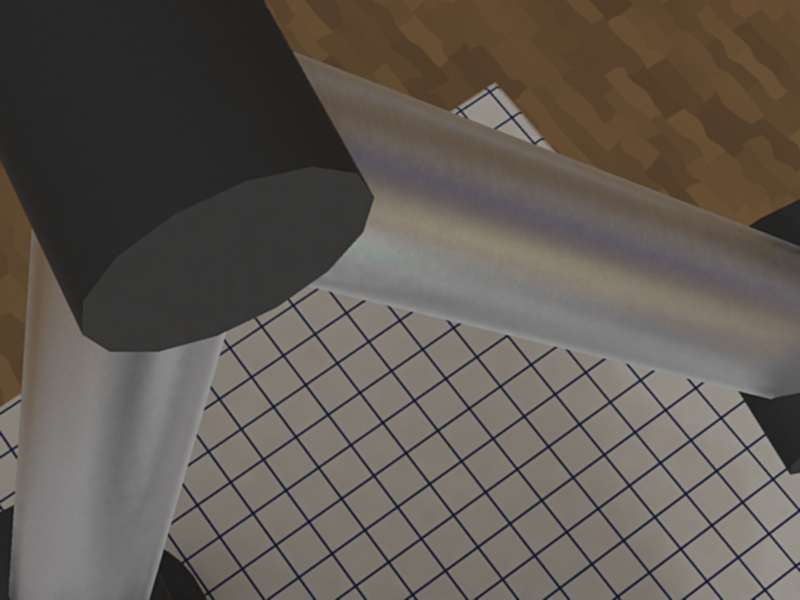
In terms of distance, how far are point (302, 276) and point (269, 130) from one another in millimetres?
48

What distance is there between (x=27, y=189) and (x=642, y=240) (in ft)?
0.547

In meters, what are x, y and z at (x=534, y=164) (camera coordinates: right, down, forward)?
(0.032, -0.032, 0.392)

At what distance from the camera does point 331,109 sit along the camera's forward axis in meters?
0.339

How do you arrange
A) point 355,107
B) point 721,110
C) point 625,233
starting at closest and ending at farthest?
point 355,107 < point 625,233 < point 721,110

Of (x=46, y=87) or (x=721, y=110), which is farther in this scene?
(x=721, y=110)

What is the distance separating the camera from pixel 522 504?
699mm

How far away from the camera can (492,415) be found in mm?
714

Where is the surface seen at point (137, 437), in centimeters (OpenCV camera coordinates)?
(-6.5, 3.4, 41.0)

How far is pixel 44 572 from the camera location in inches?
19.79

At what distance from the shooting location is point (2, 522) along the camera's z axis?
0.572m

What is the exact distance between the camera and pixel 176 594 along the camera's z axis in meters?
0.650

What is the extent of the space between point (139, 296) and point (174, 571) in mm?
358

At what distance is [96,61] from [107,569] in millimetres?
227

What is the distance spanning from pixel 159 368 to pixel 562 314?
0.100 meters

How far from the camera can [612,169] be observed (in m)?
1.504

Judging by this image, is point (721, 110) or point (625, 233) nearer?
point (625, 233)

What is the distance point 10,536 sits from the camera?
0.570 m

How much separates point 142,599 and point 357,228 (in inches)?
9.88

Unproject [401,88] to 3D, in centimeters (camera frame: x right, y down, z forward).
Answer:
(0.1, -19.6, 153.8)

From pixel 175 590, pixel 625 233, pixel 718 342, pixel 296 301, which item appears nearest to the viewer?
pixel 625 233

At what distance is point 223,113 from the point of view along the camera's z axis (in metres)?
0.301
